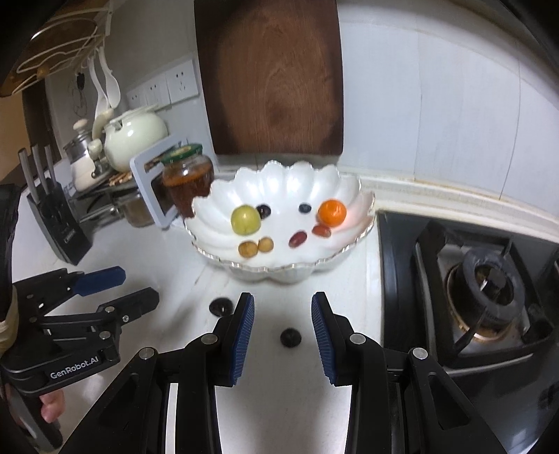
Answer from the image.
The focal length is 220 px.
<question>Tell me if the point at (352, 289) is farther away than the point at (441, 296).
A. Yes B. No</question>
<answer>A</answer>
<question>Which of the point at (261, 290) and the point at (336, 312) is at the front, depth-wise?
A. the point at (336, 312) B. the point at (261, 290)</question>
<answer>A</answer>
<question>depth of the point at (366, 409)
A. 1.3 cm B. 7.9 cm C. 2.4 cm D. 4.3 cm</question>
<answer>D</answer>
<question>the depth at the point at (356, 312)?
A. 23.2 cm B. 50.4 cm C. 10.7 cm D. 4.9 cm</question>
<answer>A</answer>
